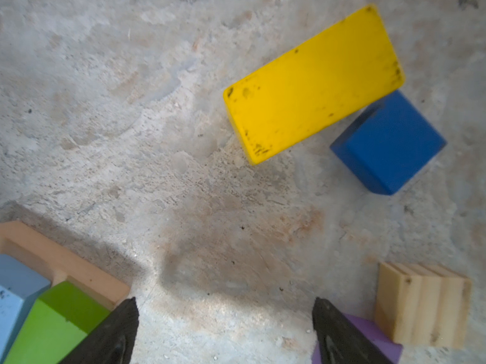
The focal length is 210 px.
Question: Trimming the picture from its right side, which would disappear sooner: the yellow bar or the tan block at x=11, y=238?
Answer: The yellow bar.

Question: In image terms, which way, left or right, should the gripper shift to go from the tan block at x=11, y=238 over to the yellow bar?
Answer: Right.

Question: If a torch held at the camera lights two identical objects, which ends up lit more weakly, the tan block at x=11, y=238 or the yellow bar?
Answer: The tan block.

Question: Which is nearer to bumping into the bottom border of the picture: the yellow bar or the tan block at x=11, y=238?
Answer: The tan block.

